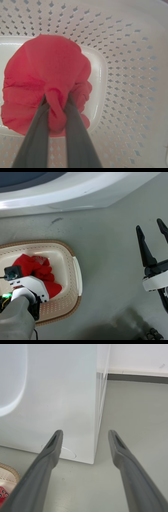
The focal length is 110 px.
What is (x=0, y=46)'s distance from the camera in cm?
19.0

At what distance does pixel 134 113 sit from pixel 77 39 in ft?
0.486

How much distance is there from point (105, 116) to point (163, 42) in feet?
0.528

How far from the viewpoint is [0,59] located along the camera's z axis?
0.636 ft

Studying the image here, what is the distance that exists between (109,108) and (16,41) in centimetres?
22.3

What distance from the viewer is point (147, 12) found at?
0.380 ft

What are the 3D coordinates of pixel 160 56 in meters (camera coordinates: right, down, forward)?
(0.089, -0.033, 0.153)

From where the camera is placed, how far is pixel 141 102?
185 mm

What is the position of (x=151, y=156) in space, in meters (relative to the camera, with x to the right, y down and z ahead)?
(0.082, 0.089, 0.158)

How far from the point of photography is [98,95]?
0.856ft

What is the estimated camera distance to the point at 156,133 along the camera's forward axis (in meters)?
0.160

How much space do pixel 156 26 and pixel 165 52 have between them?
33mm

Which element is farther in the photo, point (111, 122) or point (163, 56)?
point (111, 122)

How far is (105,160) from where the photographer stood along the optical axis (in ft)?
0.632

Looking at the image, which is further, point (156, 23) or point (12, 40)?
point (12, 40)

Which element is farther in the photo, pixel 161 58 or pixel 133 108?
pixel 133 108

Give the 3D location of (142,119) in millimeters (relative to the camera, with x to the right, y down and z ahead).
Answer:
(80, 50, 181)

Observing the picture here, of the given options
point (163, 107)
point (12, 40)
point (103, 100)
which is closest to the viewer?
point (163, 107)

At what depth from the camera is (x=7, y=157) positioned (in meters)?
0.166

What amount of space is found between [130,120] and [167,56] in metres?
0.105

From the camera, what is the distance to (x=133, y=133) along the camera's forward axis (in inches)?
7.43

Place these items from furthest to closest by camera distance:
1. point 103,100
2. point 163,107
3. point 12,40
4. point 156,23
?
point 103,100
point 12,40
point 163,107
point 156,23

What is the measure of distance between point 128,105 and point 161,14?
0.134m
